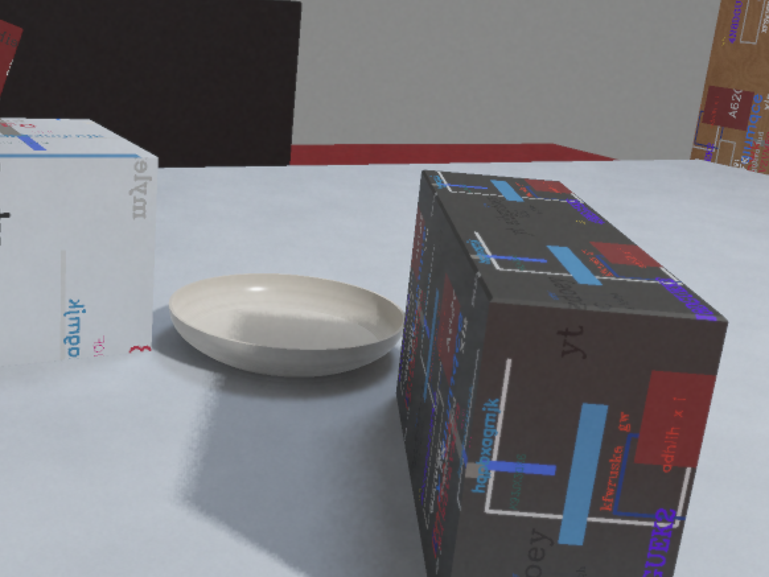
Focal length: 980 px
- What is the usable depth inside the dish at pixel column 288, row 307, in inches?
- Roughly 0.5 inches.
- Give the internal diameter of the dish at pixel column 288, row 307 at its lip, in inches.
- Roughly 3.9 inches.
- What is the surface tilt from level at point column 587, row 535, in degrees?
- Roughly 90 deg.
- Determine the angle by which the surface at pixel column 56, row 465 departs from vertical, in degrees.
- Roughly 90 deg.
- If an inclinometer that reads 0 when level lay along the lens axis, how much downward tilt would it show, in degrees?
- Roughly 17 deg.
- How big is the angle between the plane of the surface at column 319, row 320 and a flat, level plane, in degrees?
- Roughly 0 deg.
